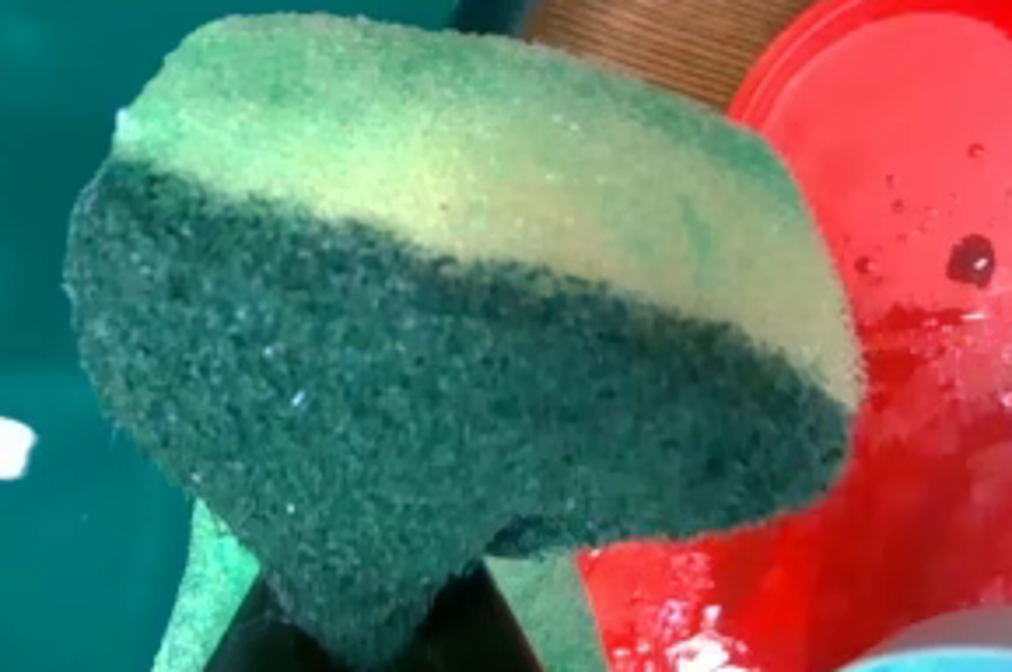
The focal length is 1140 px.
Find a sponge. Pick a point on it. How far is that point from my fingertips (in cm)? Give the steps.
Where the fingertips would meet: at (369, 597), depth: about 9.5 cm
Sponge: at (460, 295), depth: about 6.5 cm
Ahead = object depth - fingertip depth = 6.5 - 9.5 = -3.0 cm
Right of the fingertips: about 0.5 cm
Down from the fingertips: about -2.8 cm
Distance = sqrt(ahead^2 + right^2 + down^2) = sqrt((-3.0)^2 + 0.5^2 + (-2.8)^2) = 4.1 cm
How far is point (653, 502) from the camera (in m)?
0.07
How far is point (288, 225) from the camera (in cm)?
6.5
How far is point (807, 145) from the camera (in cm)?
24.7
